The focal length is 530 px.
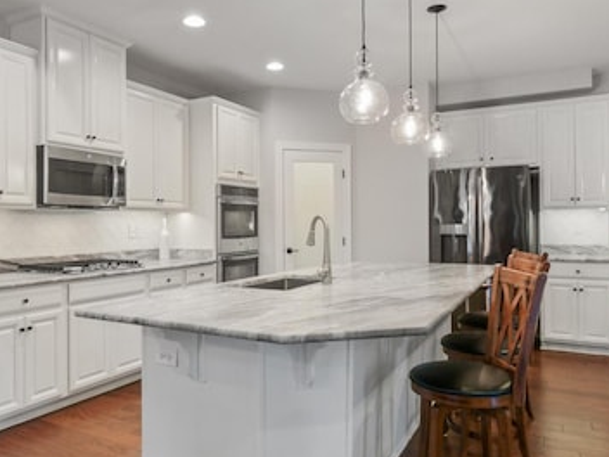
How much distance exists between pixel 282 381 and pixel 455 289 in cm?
110

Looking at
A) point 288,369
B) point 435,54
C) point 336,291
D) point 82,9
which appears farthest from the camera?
point 435,54

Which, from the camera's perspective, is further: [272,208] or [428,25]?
[272,208]

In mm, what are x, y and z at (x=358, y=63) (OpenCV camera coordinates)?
(263, -819, 2650)

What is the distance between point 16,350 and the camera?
9.81 ft

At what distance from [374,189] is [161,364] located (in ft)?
13.4

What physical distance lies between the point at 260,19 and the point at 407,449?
3003 mm

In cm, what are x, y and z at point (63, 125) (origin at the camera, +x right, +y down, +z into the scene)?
(-169, -72, 358)

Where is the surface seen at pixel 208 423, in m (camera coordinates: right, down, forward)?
(-0.38, 0.77, 2.05)

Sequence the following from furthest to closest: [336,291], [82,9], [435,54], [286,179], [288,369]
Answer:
1. [286,179]
2. [435,54]
3. [82,9]
4. [336,291]
5. [288,369]

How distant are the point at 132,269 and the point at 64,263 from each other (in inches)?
21.5

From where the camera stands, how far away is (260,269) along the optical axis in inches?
221

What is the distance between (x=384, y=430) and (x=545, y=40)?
11.6 ft

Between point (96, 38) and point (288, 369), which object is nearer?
point (288, 369)

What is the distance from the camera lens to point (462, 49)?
4633 mm

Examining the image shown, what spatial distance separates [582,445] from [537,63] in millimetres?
3528

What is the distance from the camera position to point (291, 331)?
5.42ft

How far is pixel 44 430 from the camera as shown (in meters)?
3.02

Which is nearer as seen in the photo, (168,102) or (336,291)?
(336,291)

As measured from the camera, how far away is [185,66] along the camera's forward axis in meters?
4.91

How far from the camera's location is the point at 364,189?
5900mm

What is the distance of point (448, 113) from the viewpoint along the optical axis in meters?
5.73

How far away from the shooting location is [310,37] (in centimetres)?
420
